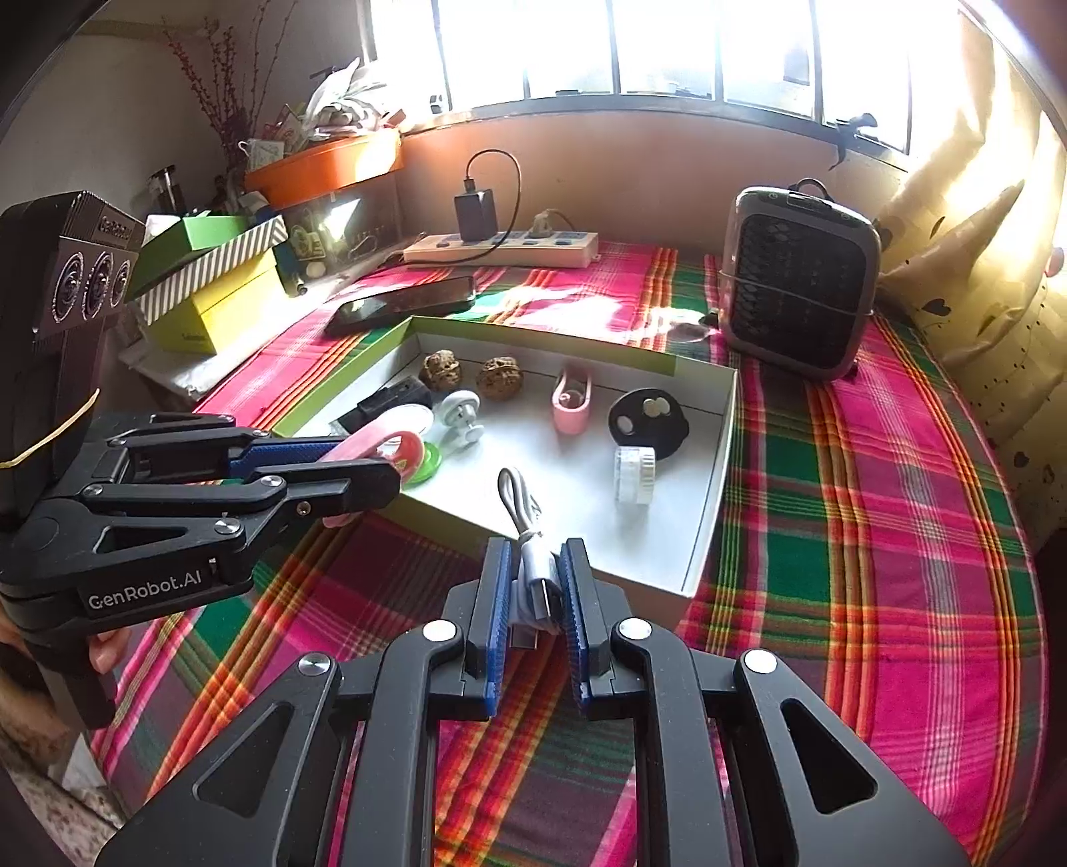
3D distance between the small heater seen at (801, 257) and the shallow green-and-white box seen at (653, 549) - 215 millimeters
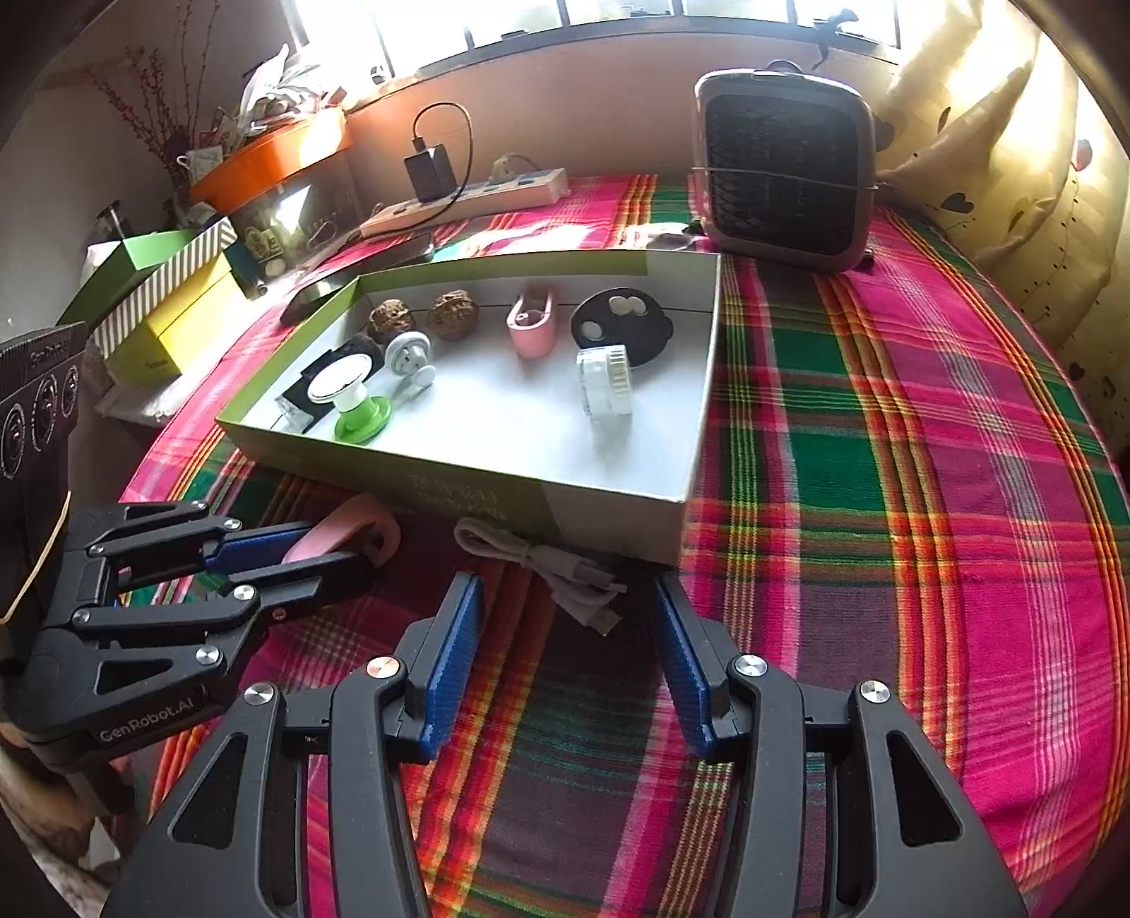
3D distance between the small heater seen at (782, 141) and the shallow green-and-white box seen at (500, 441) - 233 millimeters
